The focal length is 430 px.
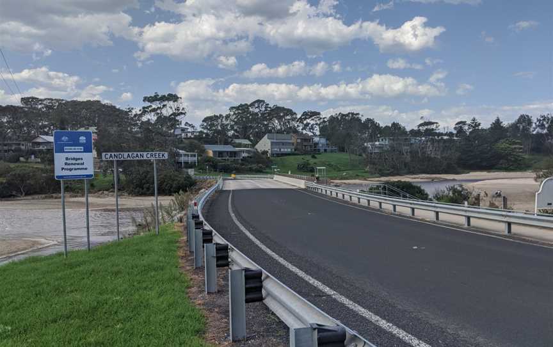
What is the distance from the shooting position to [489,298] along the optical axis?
5.71m

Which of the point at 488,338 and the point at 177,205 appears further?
the point at 177,205

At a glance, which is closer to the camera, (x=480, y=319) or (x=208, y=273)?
(x=480, y=319)

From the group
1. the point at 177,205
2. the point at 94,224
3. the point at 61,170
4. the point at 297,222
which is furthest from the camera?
the point at 94,224

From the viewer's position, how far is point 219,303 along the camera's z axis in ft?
18.6

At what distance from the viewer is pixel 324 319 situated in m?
3.20

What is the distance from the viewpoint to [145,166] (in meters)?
76.2

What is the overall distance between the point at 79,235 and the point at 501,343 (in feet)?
81.5

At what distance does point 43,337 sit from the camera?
4.44 m

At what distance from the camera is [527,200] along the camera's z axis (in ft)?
129

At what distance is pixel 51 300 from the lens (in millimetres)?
5789

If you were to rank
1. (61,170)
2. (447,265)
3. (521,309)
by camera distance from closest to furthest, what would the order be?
(521,309), (447,265), (61,170)

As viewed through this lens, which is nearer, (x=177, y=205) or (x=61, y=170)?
(x=61, y=170)

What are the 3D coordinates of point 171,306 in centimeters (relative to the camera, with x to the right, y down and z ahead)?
(-130, 165, 533)

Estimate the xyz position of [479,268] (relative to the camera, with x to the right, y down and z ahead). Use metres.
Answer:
(3.53, 1.65, 7.50)

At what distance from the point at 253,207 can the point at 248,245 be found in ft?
39.6

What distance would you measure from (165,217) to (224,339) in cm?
2112

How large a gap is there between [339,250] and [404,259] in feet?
5.32

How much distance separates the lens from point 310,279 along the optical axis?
22.8ft

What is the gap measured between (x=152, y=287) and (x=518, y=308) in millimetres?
4871

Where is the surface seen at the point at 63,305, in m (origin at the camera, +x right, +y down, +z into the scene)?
(-2.72, 1.68, 5.50)

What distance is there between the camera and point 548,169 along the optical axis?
46.9m

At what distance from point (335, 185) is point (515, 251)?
42.6 m
